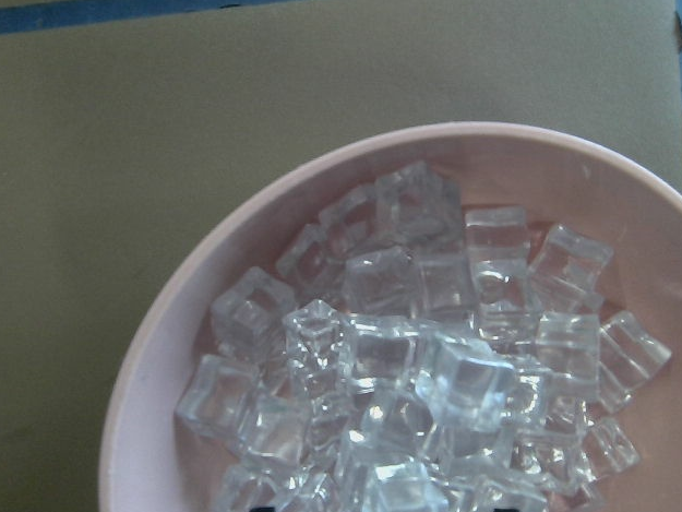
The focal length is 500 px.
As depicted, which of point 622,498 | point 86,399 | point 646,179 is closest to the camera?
point 646,179

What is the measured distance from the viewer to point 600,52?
236mm

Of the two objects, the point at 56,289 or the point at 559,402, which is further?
the point at 56,289

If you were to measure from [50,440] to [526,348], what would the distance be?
20.6 cm

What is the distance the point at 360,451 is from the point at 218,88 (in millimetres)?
157

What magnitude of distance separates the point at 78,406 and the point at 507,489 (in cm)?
18.3

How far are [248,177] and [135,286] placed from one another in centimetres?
6.9

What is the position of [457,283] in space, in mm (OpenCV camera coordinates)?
(42, 10, 182)

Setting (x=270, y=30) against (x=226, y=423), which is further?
(x=270, y=30)

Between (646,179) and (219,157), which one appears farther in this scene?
(219,157)

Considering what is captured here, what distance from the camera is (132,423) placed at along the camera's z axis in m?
0.14

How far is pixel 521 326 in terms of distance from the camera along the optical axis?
0.18 metres

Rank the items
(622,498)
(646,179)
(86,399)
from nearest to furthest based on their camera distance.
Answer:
(646,179), (622,498), (86,399)

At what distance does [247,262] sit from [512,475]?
0.413ft

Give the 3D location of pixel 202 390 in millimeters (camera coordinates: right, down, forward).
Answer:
(-49, 48, 180)

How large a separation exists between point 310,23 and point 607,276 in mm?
160

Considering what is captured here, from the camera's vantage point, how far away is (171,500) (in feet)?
0.55

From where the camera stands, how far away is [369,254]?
18.0cm

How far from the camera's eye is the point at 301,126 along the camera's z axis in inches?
8.75

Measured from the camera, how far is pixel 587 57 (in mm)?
235

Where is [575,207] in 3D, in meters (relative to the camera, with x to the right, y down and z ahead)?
(0.081, -0.017, 0.174)

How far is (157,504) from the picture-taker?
6.24 inches

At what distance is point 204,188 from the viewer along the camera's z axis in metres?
0.22
